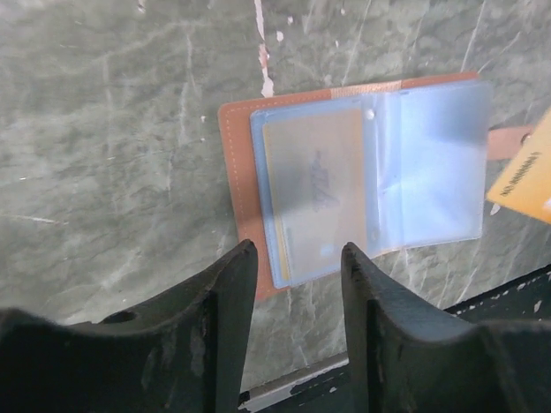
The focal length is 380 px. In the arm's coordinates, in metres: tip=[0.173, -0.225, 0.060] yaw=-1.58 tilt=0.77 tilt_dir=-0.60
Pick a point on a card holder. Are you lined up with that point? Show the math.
Card holder: pixel (245, 165)
Spot straight below the gripper: (256, 216)
Offset right in the picture: about -0.004 m
Offset up in the picture: about 0.026 m
Picture right, in the arm's axes = (cos(yaw), sin(yaw)) = (cos(-1.58), sin(-1.58)) = (-0.009, -1.000)
Picture up, in the arm's axes = (-sin(yaw), cos(yaw)) = (1.000, -0.009)
Move = offset right * picture right + offset up * picture up = -0.004 * (-0.009, -1.000) + 0.026 * (1.000, -0.009) = (0.026, 0.004) m
Target = tip + move = (0.173, -0.225) + (0.026, 0.004) = (0.199, -0.221) m
Distance to move = sqrt(0.026^2 + 0.004^2) = 0.026 m
Lined up (within 0.02 m)? 0.026 >= 0.02, so no
